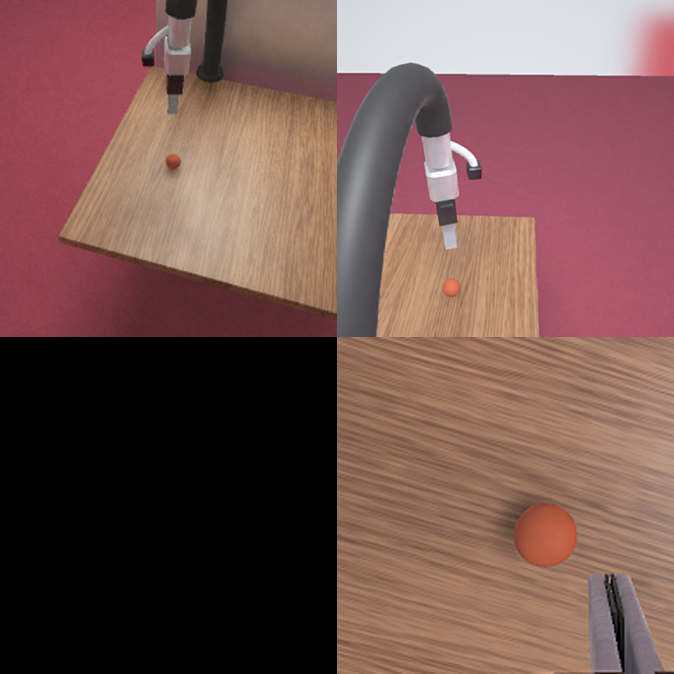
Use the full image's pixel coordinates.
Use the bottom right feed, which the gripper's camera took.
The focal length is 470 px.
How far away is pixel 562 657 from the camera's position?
327 millimetres

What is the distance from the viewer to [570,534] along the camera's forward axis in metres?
0.281

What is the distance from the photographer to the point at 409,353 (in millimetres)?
308

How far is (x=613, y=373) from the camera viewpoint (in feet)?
0.963

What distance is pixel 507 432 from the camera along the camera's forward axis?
0.308 metres

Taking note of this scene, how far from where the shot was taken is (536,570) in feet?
1.050

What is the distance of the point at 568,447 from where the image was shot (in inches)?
11.99

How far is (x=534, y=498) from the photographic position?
1.026 feet

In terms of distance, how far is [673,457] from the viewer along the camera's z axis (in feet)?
0.975
